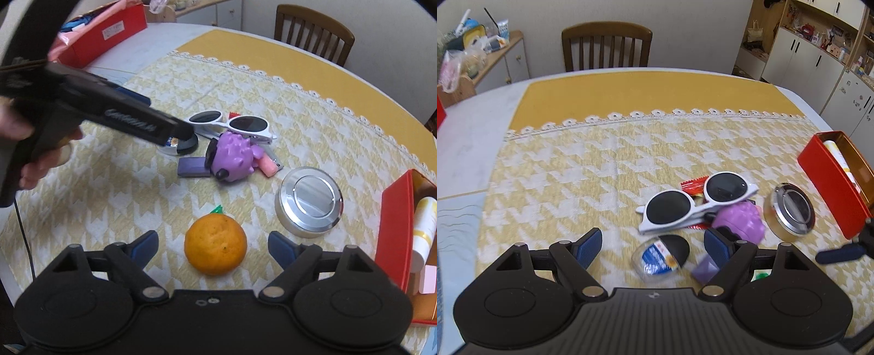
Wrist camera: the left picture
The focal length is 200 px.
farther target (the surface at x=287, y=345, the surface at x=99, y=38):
The surface at x=99, y=38
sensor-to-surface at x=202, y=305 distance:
0.05 meters
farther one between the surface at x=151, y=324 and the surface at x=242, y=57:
The surface at x=242, y=57
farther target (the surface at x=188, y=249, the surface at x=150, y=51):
The surface at x=150, y=51
